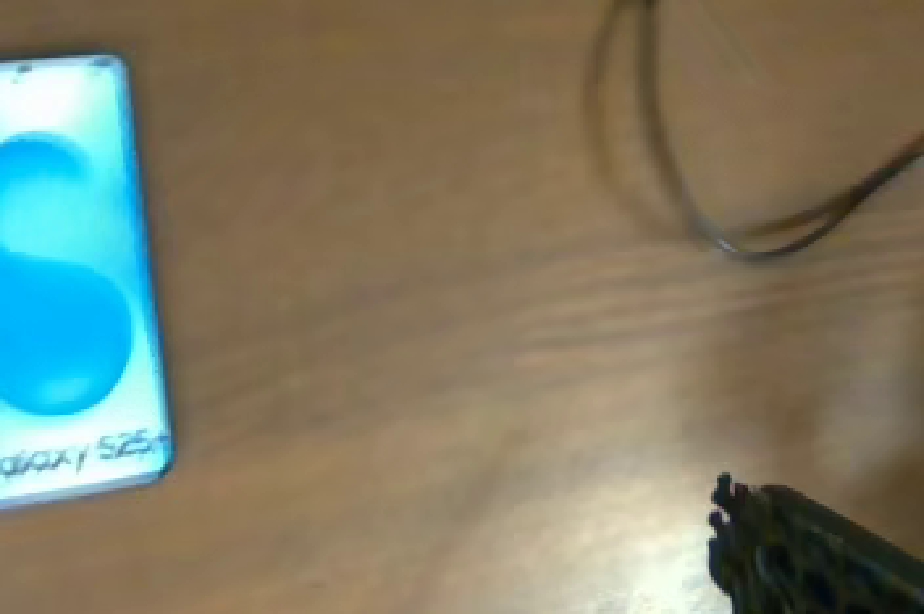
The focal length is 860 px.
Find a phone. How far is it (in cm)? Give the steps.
Location: (22, 124)
Edges: (17, 61), (67, 496)
Apparent size = sqrt((67 - 17)**2 + (496 - 61)**2) = 438 px
Physical size ~ 16.0 cm
Distance = focal length * physical size / apparent size = 860 * 16.0 / 438 = 31.4 cm
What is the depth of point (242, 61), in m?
0.340
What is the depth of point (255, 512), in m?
0.328
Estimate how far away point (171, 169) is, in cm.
33.1
